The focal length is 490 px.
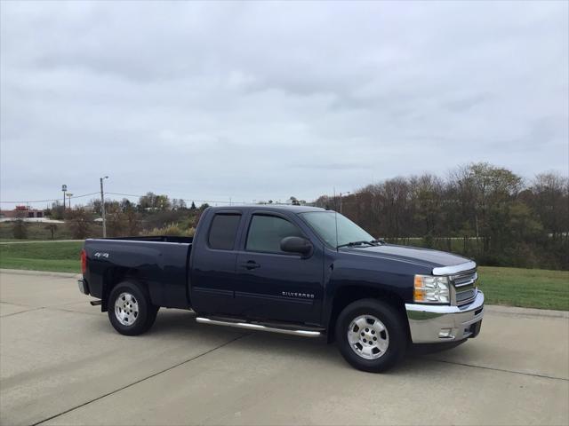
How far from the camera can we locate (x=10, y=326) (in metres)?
7.66

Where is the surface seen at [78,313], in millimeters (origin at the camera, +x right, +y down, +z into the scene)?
(-3594, 1762, 8492)

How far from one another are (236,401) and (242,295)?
1.69 m

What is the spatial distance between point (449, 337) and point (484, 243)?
5094cm

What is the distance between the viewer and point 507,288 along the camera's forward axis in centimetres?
1109

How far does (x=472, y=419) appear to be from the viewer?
4051mm

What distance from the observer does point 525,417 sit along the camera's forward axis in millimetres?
4094

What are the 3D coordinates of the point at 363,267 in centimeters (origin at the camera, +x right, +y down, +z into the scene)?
(86, 60, 531)

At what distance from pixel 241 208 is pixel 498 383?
11.9 feet

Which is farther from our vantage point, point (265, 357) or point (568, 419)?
point (265, 357)

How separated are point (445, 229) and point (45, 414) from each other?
56.1 meters

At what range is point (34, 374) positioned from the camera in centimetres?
531

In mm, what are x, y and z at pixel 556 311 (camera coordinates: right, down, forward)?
(4398, 1585, 7848)

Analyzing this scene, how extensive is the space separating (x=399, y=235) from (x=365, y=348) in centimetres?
5350

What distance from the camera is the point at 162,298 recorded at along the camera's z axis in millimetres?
6637

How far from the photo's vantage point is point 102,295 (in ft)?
23.7

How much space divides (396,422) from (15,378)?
13.1 ft

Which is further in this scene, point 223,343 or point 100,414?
point 223,343

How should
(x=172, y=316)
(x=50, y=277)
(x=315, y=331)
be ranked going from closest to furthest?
(x=315, y=331) < (x=172, y=316) < (x=50, y=277)

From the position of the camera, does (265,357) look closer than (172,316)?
Yes

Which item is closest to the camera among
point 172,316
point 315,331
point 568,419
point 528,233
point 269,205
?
point 568,419

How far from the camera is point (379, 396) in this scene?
4539 mm

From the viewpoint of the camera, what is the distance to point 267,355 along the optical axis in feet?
19.2
